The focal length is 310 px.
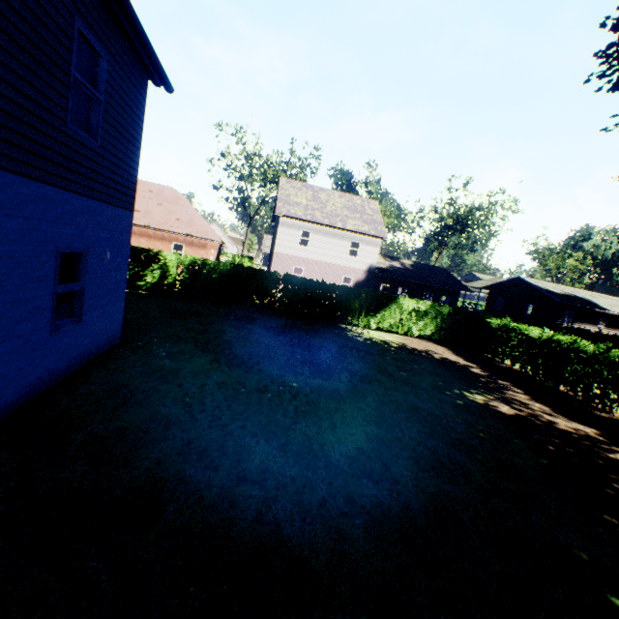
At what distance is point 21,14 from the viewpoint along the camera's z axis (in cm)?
377

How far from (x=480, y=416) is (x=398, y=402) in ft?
7.58

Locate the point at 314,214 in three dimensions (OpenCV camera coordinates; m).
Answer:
(0.51, -9.20, 29.89)

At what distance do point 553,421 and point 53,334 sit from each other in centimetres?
1265

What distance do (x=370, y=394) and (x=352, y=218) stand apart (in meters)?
25.7

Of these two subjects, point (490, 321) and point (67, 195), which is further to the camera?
point (490, 321)

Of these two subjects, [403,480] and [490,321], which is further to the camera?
[490,321]

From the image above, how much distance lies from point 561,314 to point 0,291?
151 ft

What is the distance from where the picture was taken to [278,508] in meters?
3.97

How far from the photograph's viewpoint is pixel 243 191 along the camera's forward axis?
141 feet

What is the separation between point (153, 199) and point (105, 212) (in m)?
26.4

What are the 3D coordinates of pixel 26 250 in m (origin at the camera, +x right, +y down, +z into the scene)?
(-4.12, -0.87, 4.50)

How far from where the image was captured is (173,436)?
4973 millimetres

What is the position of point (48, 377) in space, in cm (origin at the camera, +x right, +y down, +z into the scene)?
(-469, 123, 557)

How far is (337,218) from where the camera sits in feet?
100

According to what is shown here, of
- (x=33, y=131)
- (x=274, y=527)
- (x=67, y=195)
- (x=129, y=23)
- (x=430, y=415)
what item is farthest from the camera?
(x=430, y=415)

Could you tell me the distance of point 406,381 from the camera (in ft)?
33.1

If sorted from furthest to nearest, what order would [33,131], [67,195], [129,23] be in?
1. [129,23]
2. [67,195]
3. [33,131]

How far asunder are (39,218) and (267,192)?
37432mm

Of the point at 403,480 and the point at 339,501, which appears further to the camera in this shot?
the point at 403,480

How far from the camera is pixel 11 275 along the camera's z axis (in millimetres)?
4297

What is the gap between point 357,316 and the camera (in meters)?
17.8

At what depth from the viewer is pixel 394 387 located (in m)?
9.31
